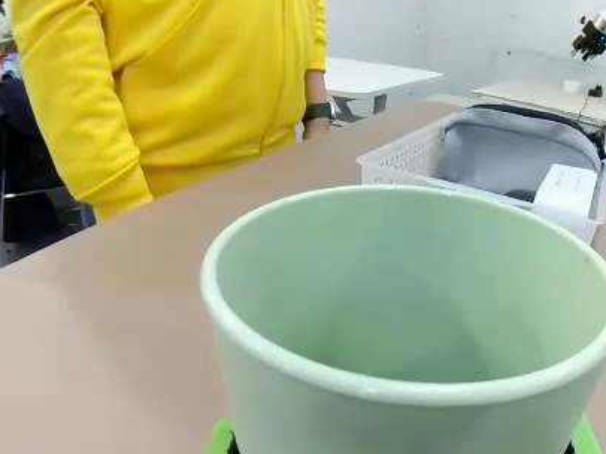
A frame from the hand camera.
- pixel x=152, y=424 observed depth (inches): 10.9
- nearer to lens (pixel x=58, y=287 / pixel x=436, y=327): pixel x=436, y=327
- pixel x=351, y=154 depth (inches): 28.9
